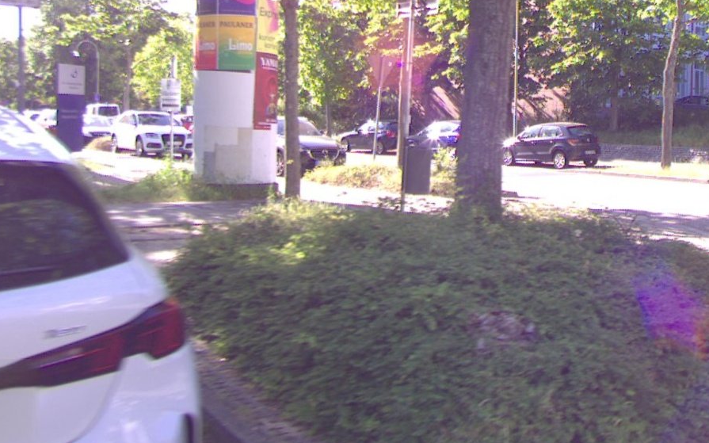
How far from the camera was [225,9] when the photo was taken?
12544mm

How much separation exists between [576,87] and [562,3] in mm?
3261

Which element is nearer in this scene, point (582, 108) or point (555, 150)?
point (555, 150)

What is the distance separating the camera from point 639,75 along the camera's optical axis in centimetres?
2938

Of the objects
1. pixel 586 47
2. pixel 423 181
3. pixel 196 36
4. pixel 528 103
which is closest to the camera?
pixel 196 36

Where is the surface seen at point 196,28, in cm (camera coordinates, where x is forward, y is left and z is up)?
(1286, 250, 299)

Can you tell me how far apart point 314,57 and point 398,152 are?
678cm

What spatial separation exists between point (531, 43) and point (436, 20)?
4.85 m

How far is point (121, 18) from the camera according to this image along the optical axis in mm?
32204

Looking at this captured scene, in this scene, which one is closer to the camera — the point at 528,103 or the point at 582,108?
the point at 582,108

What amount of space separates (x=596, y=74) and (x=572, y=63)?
1.06m

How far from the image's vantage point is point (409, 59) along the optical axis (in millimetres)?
38580

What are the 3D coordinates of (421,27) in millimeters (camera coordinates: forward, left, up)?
(36451, -3154, 8806)

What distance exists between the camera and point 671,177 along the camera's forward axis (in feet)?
67.0

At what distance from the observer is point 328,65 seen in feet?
124

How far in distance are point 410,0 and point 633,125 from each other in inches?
506

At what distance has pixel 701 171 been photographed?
20.2 m

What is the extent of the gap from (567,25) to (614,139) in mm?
4734

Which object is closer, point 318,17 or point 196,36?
point 196,36

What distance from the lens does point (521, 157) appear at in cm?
2635

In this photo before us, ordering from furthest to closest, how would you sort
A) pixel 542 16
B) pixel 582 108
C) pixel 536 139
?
1. pixel 582 108
2. pixel 542 16
3. pixel 536 139

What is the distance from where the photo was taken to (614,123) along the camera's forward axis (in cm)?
3056

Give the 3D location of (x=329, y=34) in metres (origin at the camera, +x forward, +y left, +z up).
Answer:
(36.46, 1.13, 8.37)
